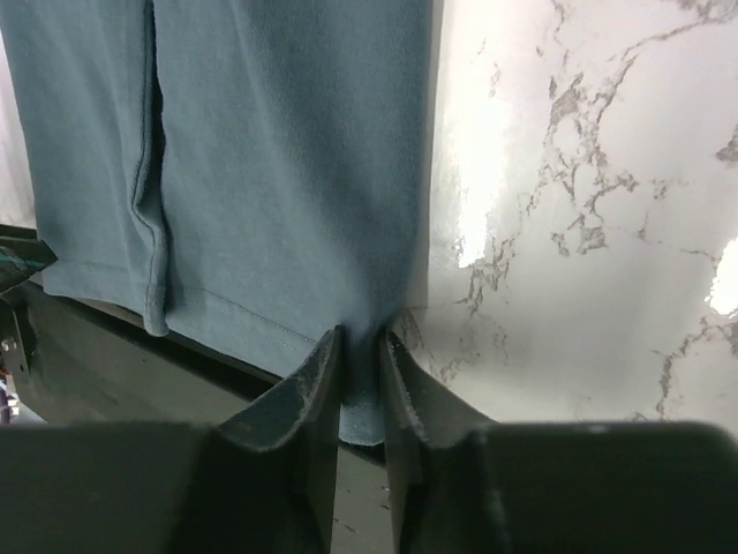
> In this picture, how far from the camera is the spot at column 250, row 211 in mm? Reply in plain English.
The camera sees the spot at column 250, row 211 at a depth of 163 millimeters.
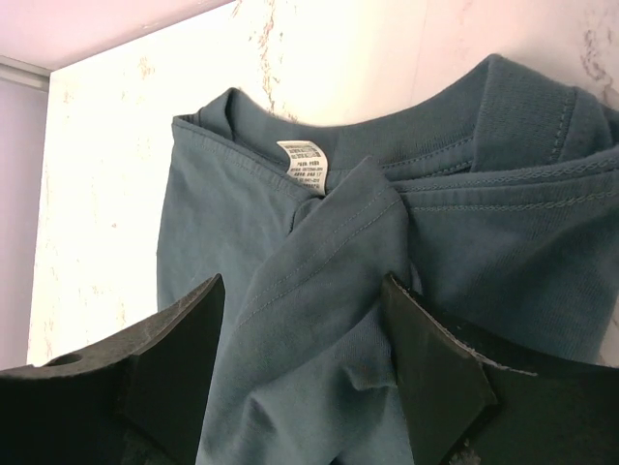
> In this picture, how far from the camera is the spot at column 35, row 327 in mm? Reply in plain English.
The camera sees the spot at column 35, row 327 at a depth of 549 millimeters.
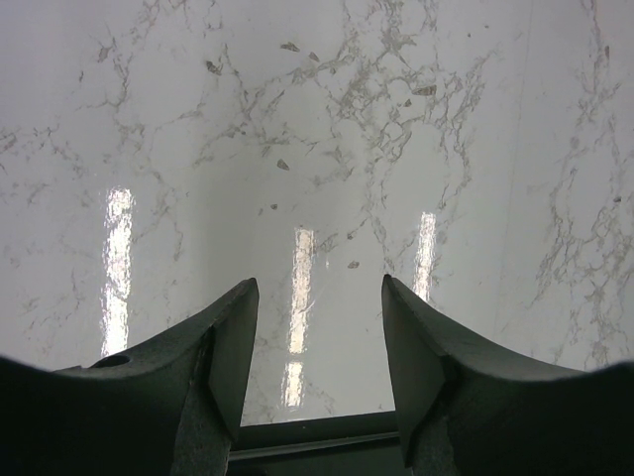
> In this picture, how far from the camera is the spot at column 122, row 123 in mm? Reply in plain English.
The camera sees the spot at column 122, row 123 at a depth of 268 millimeters.
